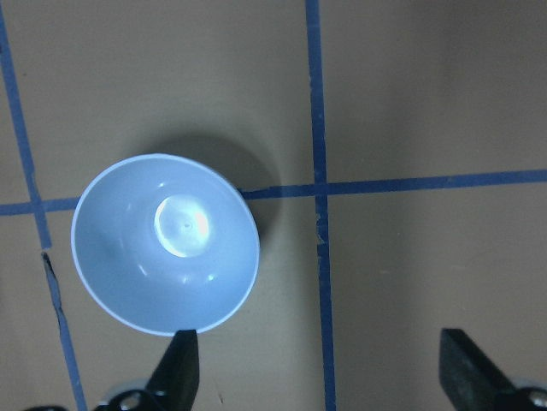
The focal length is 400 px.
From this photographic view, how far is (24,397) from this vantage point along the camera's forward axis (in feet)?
1.31

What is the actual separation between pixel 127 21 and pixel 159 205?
0.14 metres

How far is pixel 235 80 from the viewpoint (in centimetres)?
30.3

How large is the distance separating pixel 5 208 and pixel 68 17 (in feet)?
0.56

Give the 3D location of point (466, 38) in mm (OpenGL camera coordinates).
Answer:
(138, 122, -286)

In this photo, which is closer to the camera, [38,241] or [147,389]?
[147,389]

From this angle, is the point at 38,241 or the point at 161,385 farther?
the point at 38,241

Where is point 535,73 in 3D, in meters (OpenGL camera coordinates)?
(0.190, 0.098, -0.289)

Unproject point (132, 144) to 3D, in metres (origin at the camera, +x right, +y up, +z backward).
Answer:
(-0.116, 0.051, -0.323)

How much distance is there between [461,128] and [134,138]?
25.7cm

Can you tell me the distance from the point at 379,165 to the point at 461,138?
6.5cm

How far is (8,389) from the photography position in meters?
0.40

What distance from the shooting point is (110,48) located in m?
0.30

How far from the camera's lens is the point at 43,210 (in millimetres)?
343

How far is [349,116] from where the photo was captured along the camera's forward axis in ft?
1.00

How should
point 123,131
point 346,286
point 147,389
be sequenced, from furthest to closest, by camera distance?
point 346,286, point 123,131, point 147,389

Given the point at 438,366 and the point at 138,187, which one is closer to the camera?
the point at 138,187

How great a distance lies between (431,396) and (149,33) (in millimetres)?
393

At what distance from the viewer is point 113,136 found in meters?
0.32

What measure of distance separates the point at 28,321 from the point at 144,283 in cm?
14.1

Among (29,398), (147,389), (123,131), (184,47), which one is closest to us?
(147,389)

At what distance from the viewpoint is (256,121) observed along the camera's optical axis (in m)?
0.31

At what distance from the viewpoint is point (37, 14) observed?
300 millimetres
